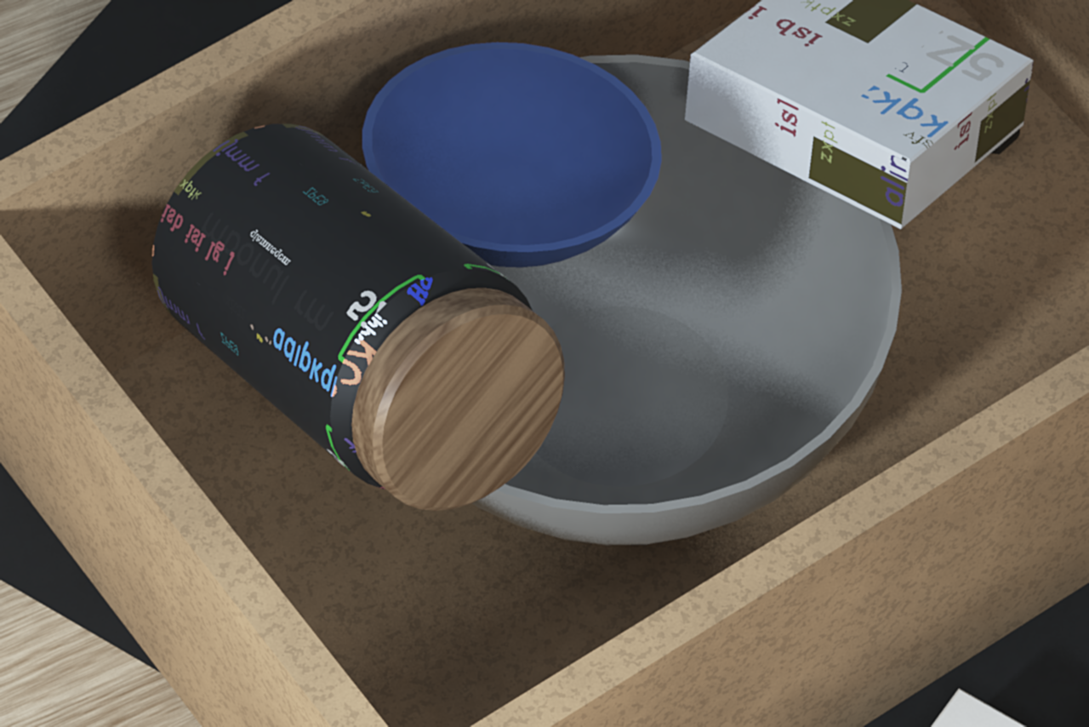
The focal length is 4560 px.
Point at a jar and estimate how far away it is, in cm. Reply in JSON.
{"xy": [358, 317], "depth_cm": 131.1}
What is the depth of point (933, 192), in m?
1.424
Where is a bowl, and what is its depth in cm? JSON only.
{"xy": [515, 150], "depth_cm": 146.4}
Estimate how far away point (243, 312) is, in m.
1.346
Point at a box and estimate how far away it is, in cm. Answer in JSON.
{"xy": [860, 97], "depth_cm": 142.1}
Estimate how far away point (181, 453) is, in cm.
147.6
